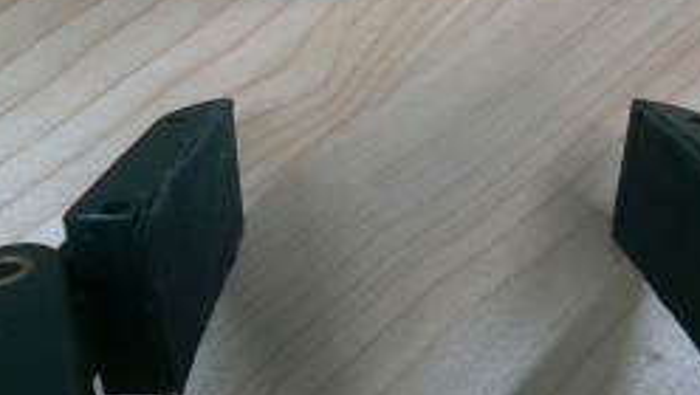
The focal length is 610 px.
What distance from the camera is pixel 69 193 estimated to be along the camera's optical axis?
0.368ft

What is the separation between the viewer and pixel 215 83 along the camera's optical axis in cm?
12.0

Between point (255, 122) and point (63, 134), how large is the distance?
0.036 meters

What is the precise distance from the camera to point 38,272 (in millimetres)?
67

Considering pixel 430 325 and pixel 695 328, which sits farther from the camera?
pixel 430 325

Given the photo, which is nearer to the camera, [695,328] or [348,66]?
[695,328]

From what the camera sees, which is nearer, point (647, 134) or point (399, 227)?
point (647, 134)

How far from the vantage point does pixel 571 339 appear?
0.322 feet

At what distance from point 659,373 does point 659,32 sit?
68mm

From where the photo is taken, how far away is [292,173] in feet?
0.367

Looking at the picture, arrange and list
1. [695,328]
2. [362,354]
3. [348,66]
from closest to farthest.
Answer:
[695,328]
[362,354]
[348,66]

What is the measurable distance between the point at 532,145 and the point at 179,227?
0.067 m

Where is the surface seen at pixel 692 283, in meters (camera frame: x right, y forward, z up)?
(0.045, 0.078, -0.011)

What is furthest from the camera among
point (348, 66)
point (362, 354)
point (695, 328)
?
point (348, 66)

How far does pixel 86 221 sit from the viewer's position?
0.218 feet

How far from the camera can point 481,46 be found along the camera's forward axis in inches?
4.75

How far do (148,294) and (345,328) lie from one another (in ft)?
0.131

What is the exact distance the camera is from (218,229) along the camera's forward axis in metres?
0.089

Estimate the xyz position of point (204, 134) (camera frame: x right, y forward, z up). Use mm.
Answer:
(-20, 84, 9)

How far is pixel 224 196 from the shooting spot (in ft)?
0.298

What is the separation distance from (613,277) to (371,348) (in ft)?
0.139

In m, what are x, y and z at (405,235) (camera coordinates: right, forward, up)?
(0.010, 0.106, -0.006)

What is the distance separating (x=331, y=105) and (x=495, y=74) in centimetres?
3.3
